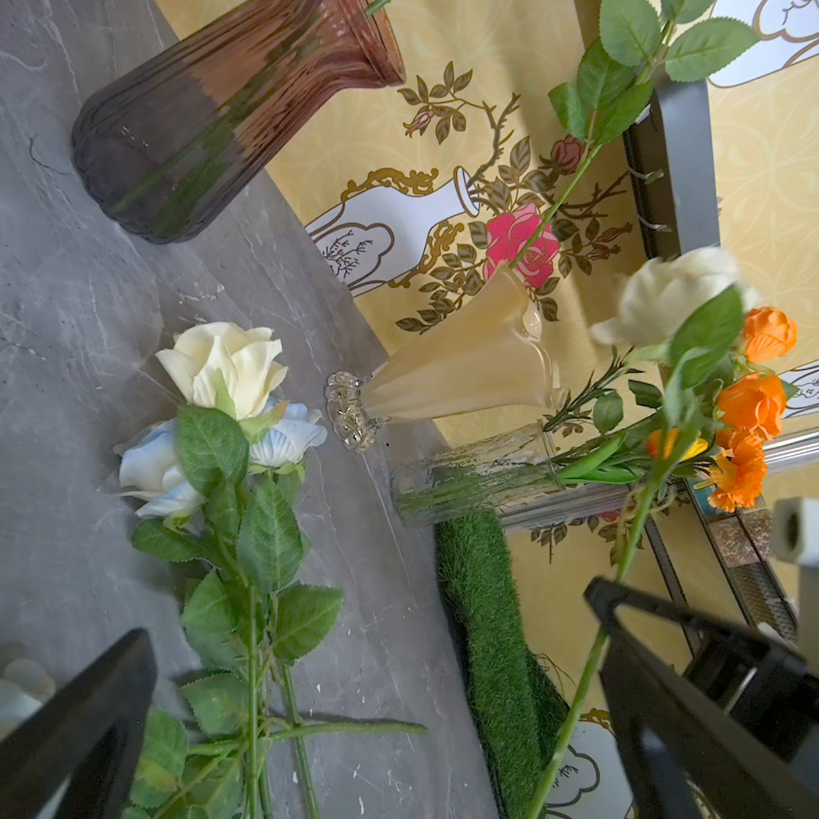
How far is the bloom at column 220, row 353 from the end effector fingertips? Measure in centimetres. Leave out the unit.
21.6
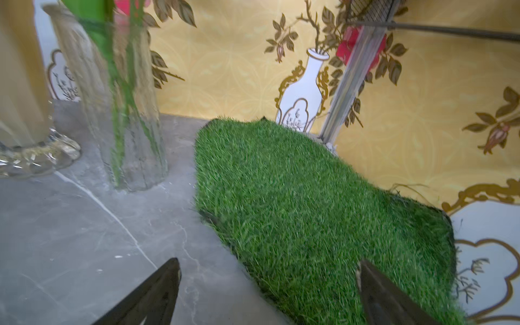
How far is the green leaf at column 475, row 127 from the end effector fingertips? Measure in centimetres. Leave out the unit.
36.6
